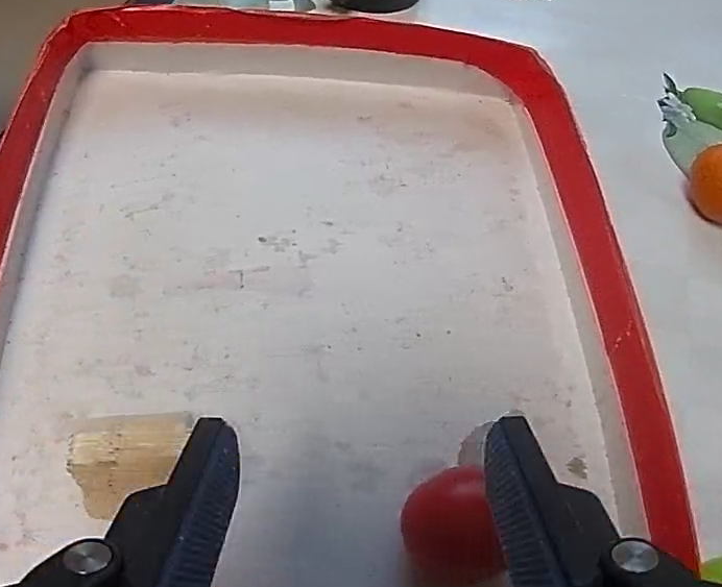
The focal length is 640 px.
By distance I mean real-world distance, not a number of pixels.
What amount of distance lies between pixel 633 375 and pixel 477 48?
0.504ft

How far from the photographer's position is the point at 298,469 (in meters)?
0.178

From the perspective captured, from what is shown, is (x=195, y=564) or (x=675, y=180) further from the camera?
(x=675, y=180)

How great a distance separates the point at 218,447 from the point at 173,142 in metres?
0.157

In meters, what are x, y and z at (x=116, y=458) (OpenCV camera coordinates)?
(-0.058, 0.040, 0.142)

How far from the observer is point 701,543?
18.0 cm

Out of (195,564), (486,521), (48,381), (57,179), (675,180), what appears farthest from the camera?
(675,180)

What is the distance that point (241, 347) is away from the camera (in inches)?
7.69

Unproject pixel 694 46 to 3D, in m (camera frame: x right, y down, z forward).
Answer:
(0.209, -0.153, 0.342)

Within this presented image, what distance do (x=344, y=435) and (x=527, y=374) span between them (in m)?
0.064

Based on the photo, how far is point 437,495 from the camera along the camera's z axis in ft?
0.510

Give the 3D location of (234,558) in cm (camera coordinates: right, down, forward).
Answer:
(-3.4, 7.2, 16.2)

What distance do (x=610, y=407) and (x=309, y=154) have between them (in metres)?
0.143

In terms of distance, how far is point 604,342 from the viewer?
204mm

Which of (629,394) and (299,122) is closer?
(629,394)

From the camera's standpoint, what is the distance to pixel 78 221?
0.210 meters

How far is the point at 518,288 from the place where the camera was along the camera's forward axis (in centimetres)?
22.4

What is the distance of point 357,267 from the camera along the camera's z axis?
21.7 cm

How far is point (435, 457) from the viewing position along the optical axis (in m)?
0.186

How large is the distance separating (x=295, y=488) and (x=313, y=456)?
0.011 metres

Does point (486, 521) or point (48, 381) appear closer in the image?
point (486, 521)

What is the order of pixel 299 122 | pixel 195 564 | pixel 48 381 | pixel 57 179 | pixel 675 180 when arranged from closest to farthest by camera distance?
pixel 195 564 → pixel 48 381 → pixel 57 179 → pixel 299 122 → pixel 675 180

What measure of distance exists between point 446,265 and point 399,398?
0.055 metres
